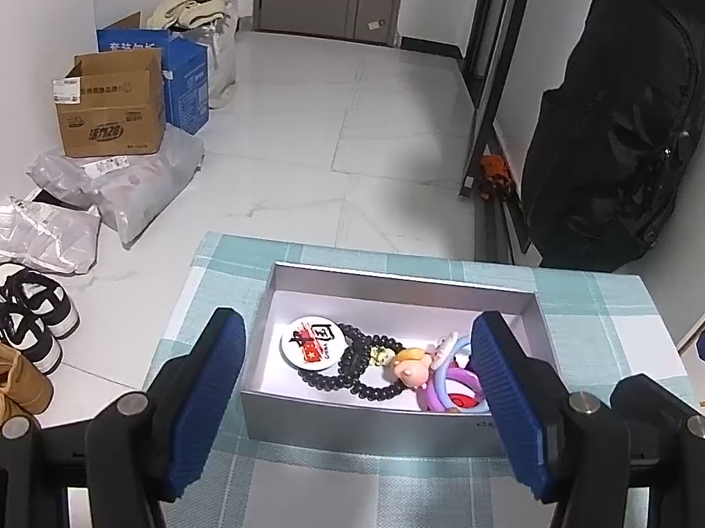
Which side of the image should the box near <111, 98> move toward to become horizontally centred?
=> right
Getting the round badge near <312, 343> to the box near <111, 98> means moving it which way on screen, right or left?
=> left
Is a finger opening of 30mm wide enough for the round badge? Yes or no?
=> No
in the photo, does the box near <111, 98> have to go down or up to get to the round badge?
=> down
Using the round badge as the baseline, is the box near <111, 98> closer to the camera or farther from it?
=> farther
